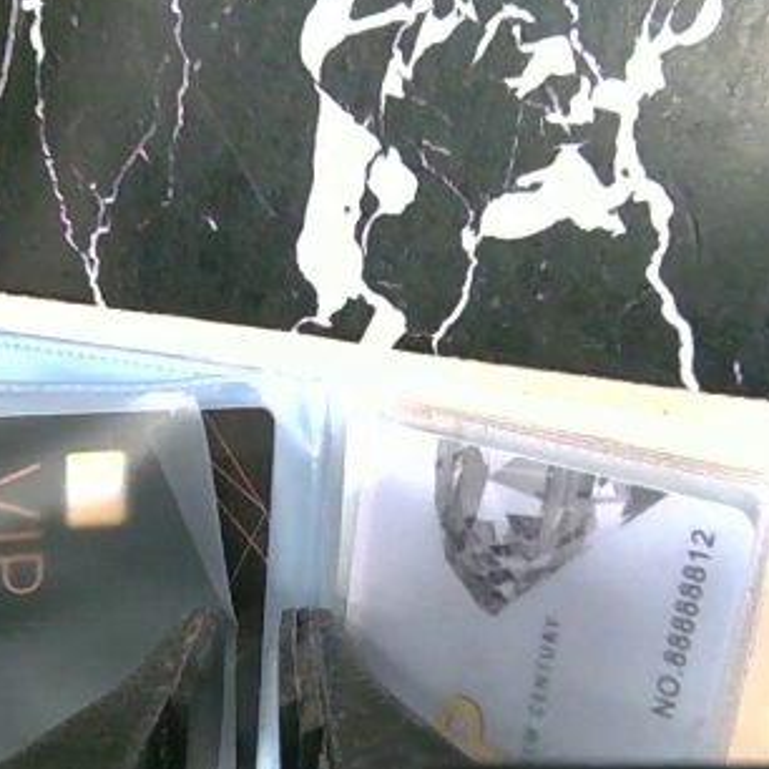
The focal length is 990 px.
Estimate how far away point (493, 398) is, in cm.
13.5
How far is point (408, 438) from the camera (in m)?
0.14
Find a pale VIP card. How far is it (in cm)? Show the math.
Pixel: (549, 606)
Edges: (347, 576), (741, 639)
Size in pixels = sqrt((741 - 347)**2 + (639 - 576)**2) = 399 px
True size ~ 5.4 cm
Distance from the camera = focal length * true size / size in pixels = 990 * 5.4 / 399 = 13.4 cm
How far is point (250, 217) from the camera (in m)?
0.15
